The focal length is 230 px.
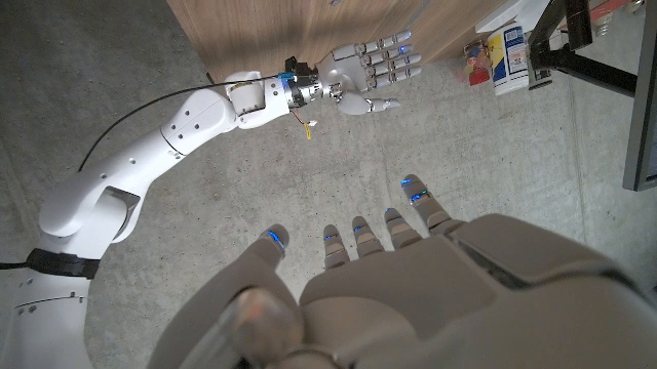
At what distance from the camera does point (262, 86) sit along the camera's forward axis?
42.7 cm

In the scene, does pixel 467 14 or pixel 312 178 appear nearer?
pixel 467 14

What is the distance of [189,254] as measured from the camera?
2.591ft

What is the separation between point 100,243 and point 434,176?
109.0cm

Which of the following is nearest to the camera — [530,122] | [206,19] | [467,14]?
[206,19]

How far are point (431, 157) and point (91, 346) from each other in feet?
4.57

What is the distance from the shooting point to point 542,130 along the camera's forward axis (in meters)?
1.18

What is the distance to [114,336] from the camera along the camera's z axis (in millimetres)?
742

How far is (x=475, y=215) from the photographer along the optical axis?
3.588 feet

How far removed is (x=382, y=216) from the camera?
971mm

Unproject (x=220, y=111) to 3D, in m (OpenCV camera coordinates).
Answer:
(-0.198, -0.141, 0.412)

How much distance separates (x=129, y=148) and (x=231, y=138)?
0.42m

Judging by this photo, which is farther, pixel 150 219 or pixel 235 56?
pixel 150 219

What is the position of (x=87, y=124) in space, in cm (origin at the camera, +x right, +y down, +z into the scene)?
(-73.7, -20.0, 69.3)

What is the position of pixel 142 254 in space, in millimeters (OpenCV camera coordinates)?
(-622, 180, 754)

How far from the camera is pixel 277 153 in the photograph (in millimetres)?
855

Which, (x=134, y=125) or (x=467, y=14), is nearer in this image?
(x=467, y=14)

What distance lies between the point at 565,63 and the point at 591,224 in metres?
1.16

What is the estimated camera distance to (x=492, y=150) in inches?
43.43

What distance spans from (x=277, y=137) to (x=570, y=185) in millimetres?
1572

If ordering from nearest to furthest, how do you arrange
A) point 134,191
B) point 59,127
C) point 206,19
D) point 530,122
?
point 206,19 < point 134,191 < point 59,127 < point 530,122

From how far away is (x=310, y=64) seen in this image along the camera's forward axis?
609mm

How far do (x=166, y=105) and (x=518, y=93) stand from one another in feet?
5.04
